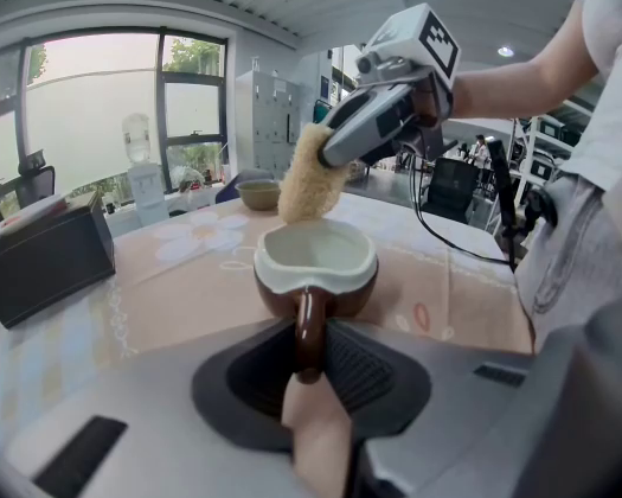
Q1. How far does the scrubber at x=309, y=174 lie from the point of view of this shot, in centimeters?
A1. About 14.5 cm

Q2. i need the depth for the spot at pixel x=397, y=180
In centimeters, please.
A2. About 347.9 cm

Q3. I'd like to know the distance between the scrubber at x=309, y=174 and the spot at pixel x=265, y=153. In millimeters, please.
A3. About 2260 mm

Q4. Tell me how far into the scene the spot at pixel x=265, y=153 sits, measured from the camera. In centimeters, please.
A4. About 201.6 cm

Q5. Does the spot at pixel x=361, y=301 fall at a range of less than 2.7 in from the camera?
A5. No

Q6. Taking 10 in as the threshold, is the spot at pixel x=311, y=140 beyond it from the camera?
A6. No

